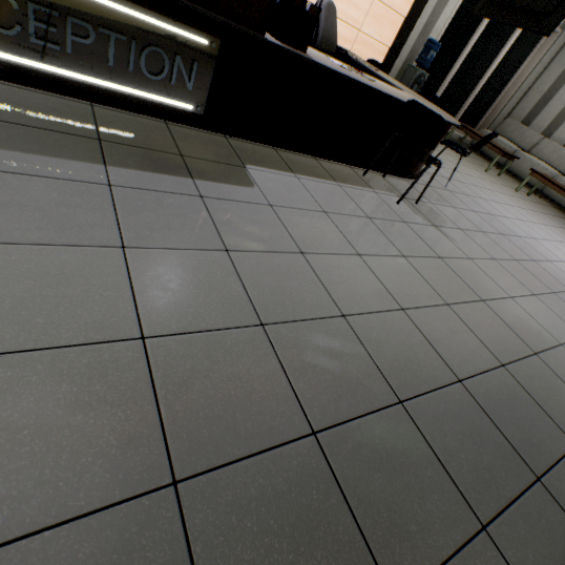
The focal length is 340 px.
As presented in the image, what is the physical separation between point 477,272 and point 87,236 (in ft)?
9.91

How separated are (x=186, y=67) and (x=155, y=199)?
1.23m

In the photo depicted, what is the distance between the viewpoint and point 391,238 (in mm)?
2773

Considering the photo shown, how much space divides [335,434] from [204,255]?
1011 millimetres

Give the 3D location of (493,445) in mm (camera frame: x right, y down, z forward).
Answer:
(965, 750, 1524)

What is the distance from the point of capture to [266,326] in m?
1.50

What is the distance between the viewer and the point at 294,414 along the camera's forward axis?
124 centimetres

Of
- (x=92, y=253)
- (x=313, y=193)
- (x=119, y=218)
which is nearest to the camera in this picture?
(x=92, y=253)

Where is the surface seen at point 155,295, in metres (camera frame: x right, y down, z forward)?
(-0.52, 0.05, 1.38)

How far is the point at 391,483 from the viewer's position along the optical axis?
119cm

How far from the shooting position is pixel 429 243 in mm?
3051

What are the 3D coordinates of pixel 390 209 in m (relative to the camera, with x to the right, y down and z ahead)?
(1.05, -0.71, 3.28)

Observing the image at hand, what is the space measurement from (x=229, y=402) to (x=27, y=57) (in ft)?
7.92

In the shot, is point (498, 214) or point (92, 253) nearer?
point (92, 253)

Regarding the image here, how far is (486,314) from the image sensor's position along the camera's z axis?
97.3 inches

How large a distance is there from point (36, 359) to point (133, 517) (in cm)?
55

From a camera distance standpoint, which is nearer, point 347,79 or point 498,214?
point 347,79

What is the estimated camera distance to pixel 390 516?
110 centimetres

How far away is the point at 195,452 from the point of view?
3.31 feet

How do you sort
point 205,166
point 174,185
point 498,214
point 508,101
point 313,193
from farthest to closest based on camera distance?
point 508,101
point 498,214
point 313,193
point 205,166
point 174,185

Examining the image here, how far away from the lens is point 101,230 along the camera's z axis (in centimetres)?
152

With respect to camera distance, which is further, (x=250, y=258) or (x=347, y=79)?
(x=347, y=79)

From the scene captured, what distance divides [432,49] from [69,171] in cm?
751
